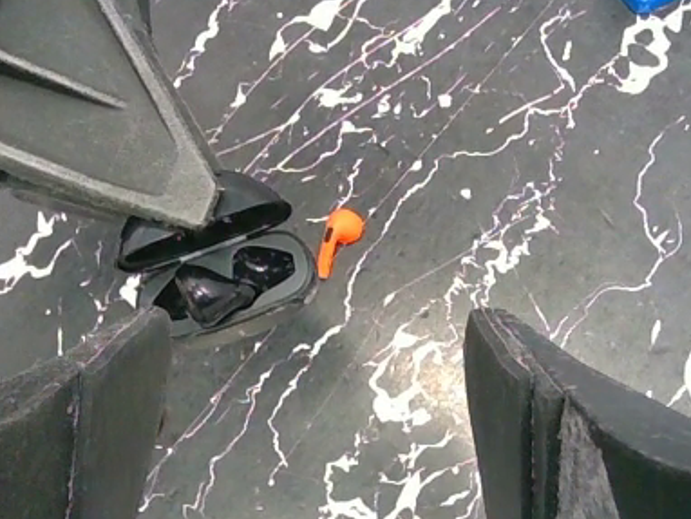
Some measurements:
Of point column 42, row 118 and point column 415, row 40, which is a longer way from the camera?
point column 415, row 40
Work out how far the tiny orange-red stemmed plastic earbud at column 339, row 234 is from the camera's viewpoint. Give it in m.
0.321
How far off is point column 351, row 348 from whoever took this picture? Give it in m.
0.318
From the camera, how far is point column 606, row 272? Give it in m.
0.313
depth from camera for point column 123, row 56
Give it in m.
0.176
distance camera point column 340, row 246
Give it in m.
0.331
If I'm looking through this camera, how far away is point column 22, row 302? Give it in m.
0.343
